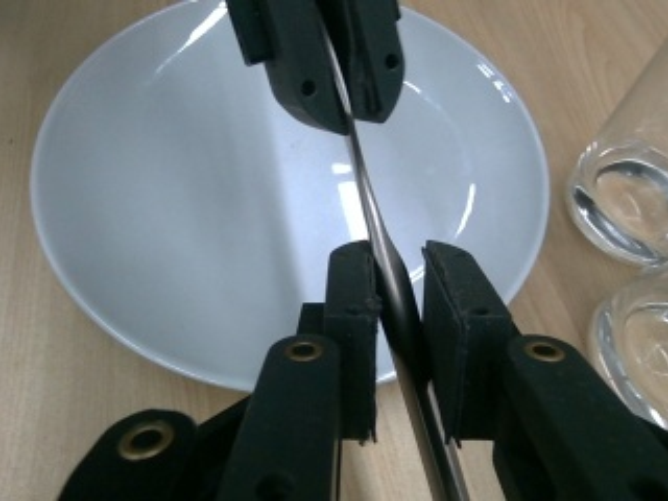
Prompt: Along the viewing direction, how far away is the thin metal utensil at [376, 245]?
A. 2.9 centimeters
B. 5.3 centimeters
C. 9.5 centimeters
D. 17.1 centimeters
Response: C

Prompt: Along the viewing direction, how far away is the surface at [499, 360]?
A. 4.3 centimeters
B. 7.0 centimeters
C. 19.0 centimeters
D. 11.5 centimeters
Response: B

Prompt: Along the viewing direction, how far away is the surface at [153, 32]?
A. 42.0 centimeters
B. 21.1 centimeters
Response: B

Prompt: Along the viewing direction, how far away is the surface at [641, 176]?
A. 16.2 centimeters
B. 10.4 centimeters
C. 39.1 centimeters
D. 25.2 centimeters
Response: A

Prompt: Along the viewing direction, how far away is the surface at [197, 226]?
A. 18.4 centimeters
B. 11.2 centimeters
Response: A

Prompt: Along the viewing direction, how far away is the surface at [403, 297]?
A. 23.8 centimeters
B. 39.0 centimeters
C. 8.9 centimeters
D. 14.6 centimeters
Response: C

